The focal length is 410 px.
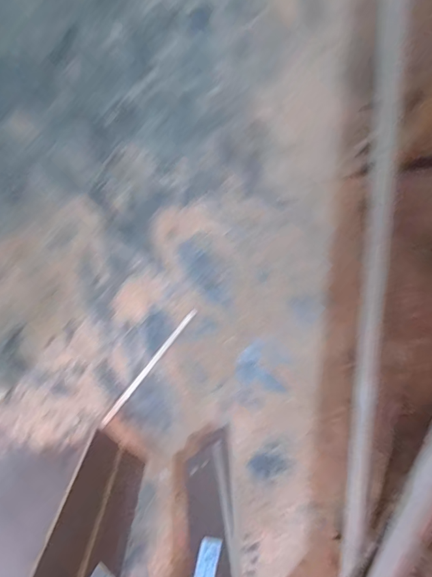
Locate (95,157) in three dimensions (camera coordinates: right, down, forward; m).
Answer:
(-0.341, -0.370, 1.146)

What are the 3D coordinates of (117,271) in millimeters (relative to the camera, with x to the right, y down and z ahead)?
(-259, -45, 1071)

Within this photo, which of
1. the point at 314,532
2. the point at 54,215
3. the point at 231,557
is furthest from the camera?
the point at 54,215

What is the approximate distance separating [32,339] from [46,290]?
0.13 m

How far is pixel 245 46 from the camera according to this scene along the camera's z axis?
125.8 centimetres

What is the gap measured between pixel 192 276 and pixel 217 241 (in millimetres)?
116

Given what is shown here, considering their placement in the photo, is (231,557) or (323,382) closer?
(231,557)

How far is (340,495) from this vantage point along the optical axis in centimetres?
96.2

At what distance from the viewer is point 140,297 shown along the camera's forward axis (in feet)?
3.49

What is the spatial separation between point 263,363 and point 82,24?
118.4 centimetres

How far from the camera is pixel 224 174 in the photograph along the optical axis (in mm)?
1128

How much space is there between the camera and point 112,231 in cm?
109.5

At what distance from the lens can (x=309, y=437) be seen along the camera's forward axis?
39.13 inches

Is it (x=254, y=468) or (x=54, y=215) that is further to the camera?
(x=54, y=215)

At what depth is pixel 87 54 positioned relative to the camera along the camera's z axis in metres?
1.24

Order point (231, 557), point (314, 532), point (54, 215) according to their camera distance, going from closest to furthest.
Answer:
1. point (231, 557)
2. point (314, 532)
3. point (54, 215)

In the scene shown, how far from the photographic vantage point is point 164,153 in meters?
1.14

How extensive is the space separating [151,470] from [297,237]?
0.69m

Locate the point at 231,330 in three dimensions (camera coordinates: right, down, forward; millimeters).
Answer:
(39, 107, 1048)

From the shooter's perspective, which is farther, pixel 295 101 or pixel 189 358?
pixel 295 101

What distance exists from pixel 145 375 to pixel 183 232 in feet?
1.27

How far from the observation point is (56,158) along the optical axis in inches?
44.93

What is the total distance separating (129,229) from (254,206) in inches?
13.64
